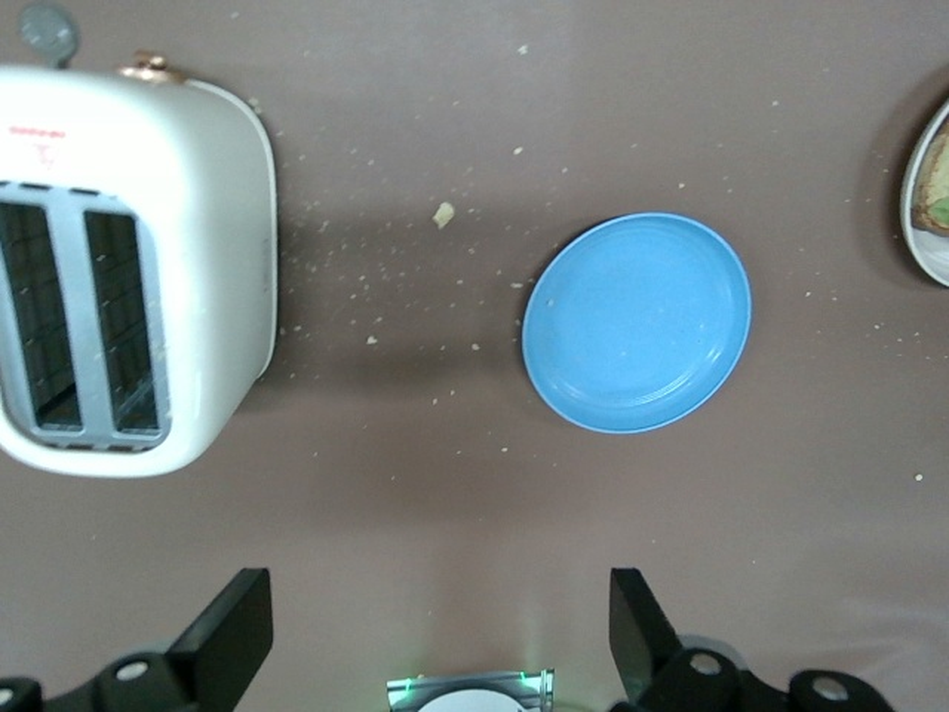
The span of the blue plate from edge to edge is 19.9cm.
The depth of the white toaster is 30.8cm.
